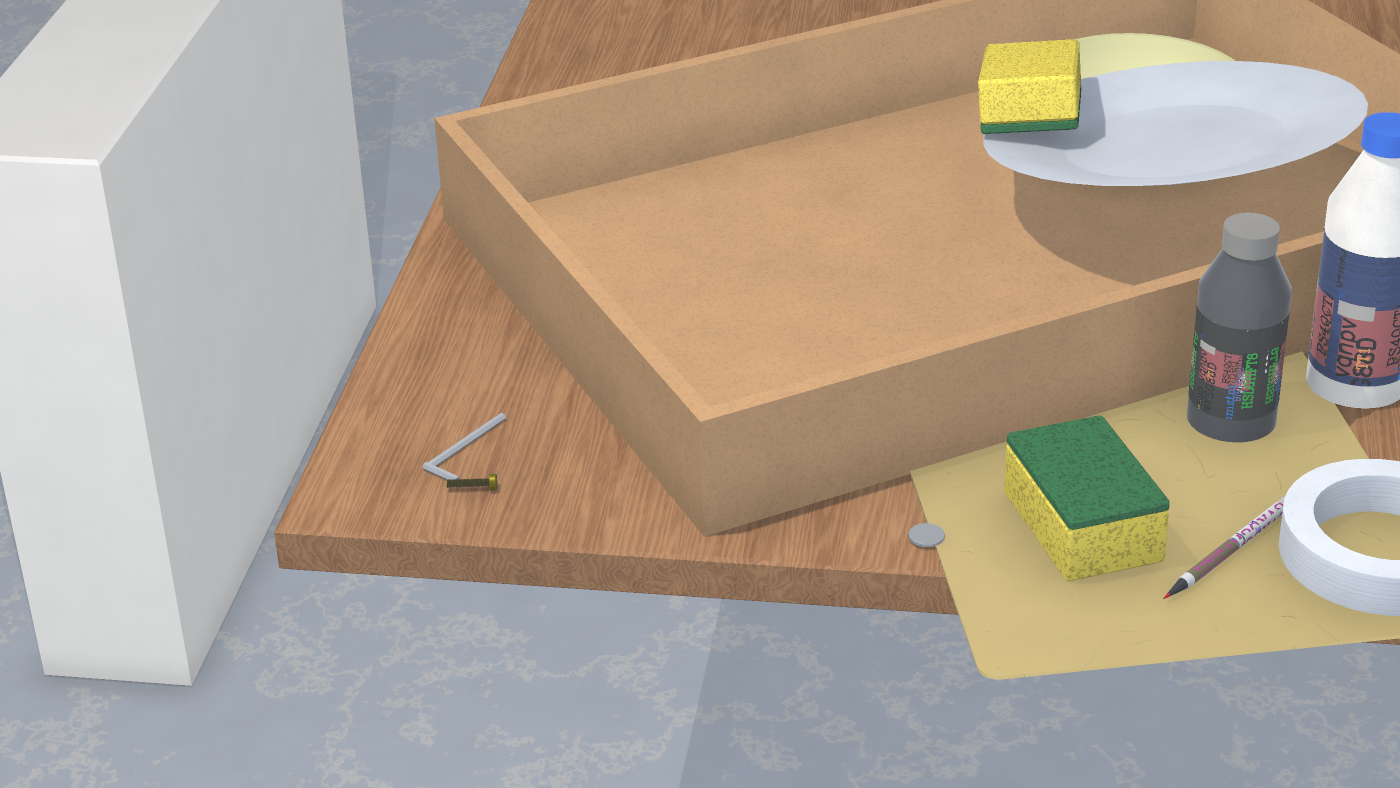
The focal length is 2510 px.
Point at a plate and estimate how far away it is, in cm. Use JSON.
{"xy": [1188, 124], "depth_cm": 162.2}
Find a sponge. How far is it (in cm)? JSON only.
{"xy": [1030, 87], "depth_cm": 159.0}
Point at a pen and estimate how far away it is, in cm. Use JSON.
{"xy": [1227, 548], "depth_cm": 132.8}
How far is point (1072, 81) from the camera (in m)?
1.585
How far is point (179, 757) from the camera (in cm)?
263.4
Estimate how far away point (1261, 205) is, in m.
1.649
